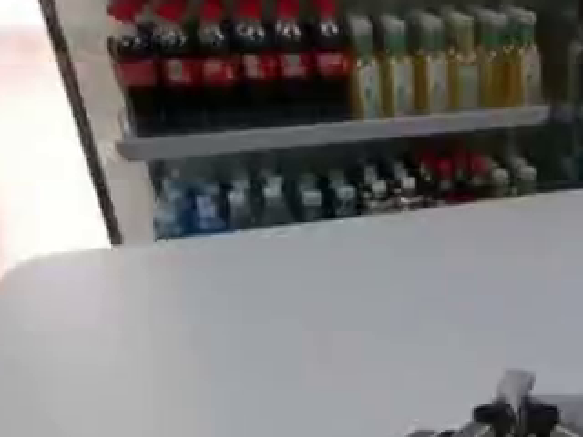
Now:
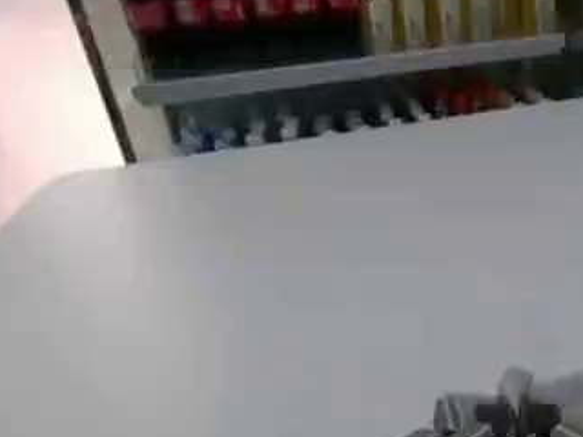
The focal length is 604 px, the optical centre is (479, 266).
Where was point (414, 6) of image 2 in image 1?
[403, 75]
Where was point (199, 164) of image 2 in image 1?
[175, 250]
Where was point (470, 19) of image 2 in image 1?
[458, 88]
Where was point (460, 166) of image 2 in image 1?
[439, 266]
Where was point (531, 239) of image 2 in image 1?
[507, 360]
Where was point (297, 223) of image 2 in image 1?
[271, 328]
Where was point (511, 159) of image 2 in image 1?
[490, 260]
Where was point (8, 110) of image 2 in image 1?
out of view
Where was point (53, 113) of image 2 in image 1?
[34, 158]
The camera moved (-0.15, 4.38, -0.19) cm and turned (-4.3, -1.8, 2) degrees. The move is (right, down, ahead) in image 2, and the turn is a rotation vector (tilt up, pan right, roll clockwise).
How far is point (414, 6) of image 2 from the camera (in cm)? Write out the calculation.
Match in image 1: (403, 75)
Lens distortion: small
With the camera's turn undone = (403, 75) rotated by (4.3, 1.8, -2) degrees = (413, 27)
Disparity in y = 27 - 6 = 21 px
Pixels from centre = 27 - 266 = -239 px
Depth = (focal length * move down - pixels from centre * move ahead) / disparity = (604 * 4.38 - (-239) * (-0.19)) / 21 = (2645.52 - 45.41) / 21 = 2600.11 / 21 = 123.8 cm
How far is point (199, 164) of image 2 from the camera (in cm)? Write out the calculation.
Match in image 1: (175, 250)
Lens distortion: small
With the camera's turn undone = (175, 250) rotated by (4.3, 1.8, -2) degrees = (196, 215)
Disparity in y = 215 - 164 = 51 px
Pixels from centre = 215 - 266 = -51 px
Depth = (focal length * move down - pixels from centre * move ahead) / disparity = (604 * 4.38 - (-51) * (-0.19)) / 51 = (2645.52 - 9.69) / 51 = 2635.83 / 51 = 51.7 cm
